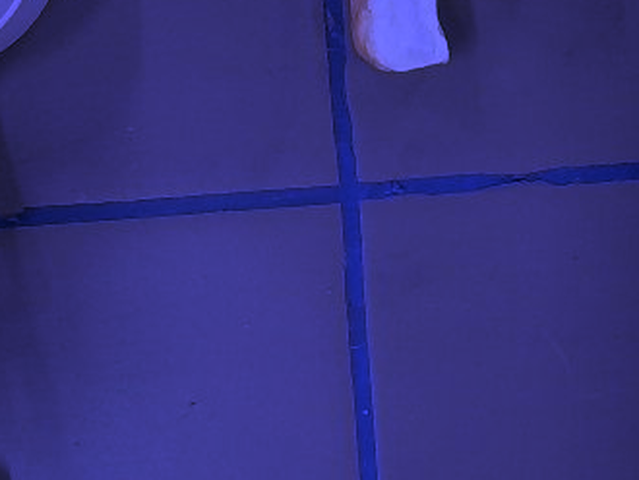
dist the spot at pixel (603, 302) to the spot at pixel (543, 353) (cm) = 4.3
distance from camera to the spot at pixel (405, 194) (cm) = 48.2
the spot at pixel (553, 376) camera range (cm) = 49.4
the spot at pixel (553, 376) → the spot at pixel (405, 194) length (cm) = 13.0
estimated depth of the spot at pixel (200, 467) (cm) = 50.7
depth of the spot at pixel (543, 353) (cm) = 49.2
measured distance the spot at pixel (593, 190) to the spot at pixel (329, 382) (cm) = 17.7
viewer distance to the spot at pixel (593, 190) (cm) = 47.9
